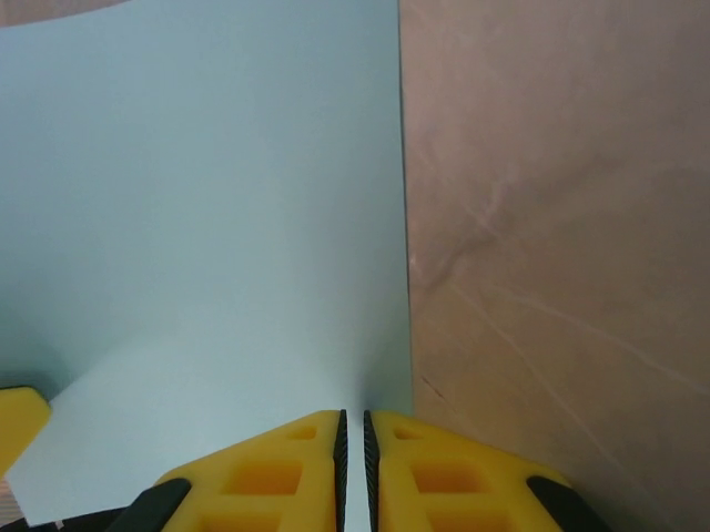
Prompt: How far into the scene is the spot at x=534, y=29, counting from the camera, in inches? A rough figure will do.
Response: ~2 inches

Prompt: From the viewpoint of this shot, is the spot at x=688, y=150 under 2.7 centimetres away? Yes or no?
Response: no

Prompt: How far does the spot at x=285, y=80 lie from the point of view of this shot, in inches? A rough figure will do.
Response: ~3 inches

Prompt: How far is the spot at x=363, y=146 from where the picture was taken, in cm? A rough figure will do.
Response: ~7 centimetres

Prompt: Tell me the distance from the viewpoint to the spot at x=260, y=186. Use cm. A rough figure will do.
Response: ~8 centimetres

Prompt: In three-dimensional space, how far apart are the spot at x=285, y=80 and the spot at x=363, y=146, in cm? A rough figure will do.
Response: ~2 centimetres

